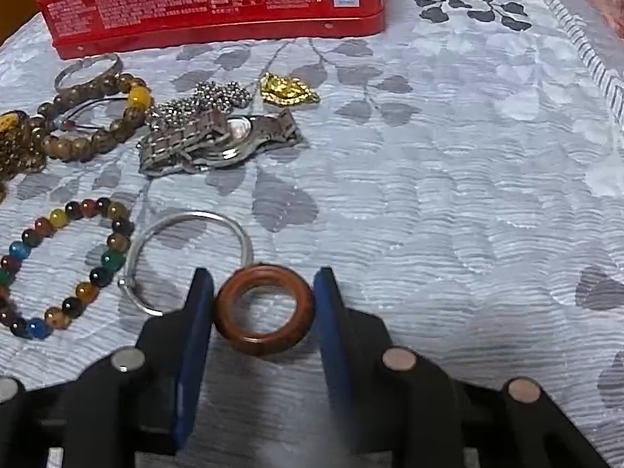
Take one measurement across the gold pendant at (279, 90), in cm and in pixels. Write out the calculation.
Actual span ~ 3.1 cm
Endpoints: (258, 86), (319, 98)
Span in the image = sqrt((319 - 258)**2 + (98 - 86)**2) = 62 px
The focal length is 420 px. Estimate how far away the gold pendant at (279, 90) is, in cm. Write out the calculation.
Distance from the camera = focal length * actual span / span in the image = 420 * 3.1 / 62 = 21.0 cm
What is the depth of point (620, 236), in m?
0.117
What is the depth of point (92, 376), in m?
0.068
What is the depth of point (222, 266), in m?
0.144
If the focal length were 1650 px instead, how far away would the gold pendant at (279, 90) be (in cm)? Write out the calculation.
Distance from the camera = focal length * actual span / span in the image = 1650 * 3.1 / 62 = 82.5 cm
